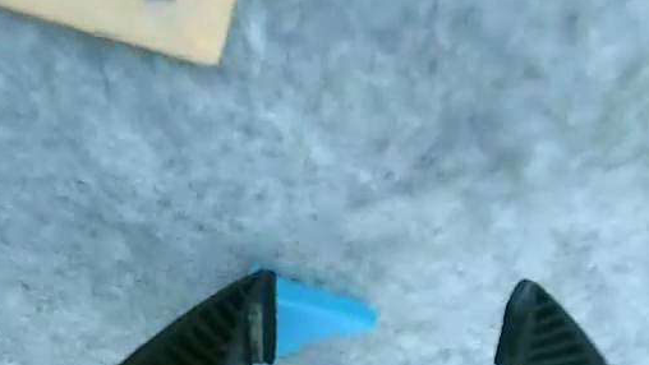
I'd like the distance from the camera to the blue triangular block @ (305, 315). 5.4in
